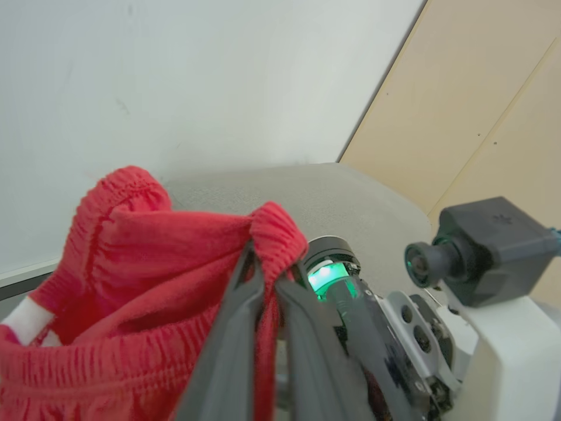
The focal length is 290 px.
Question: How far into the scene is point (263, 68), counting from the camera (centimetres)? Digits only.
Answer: 81.7

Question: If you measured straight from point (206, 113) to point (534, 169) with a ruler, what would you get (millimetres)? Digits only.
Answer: 1394

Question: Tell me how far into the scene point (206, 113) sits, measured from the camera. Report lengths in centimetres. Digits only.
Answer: 73.4

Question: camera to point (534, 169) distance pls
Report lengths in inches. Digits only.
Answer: 50.0

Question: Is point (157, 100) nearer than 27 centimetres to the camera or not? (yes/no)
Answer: no

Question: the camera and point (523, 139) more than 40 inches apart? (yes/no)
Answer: yes

